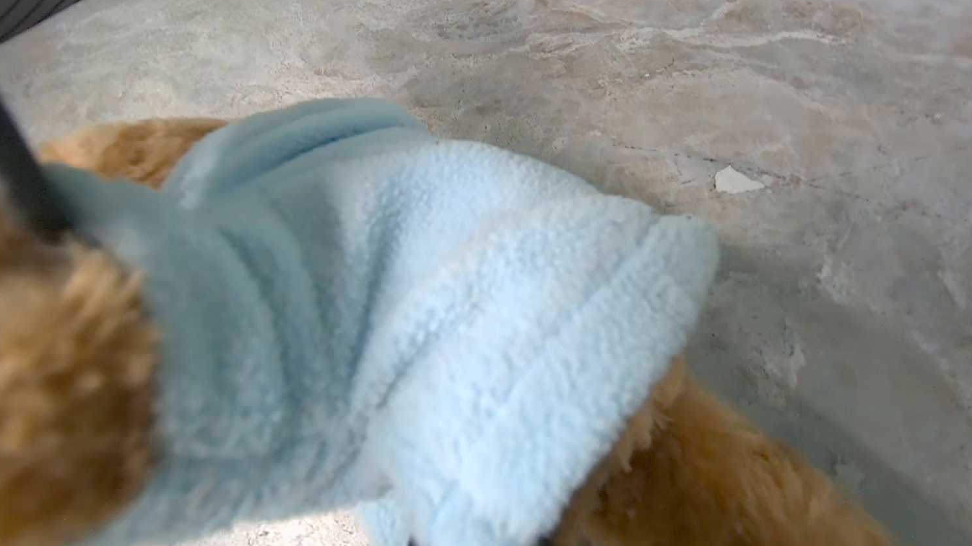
(1) Should a stitched panorama frame go on the right or left edge to reveal more space on the small white chip at column 737, row 179's side of the gripper?
Solution: Right.
(2) The small white chip at column 737, row 179 lands on which side, left or right, if the image is flipped side-to-side?
Solution: Left.
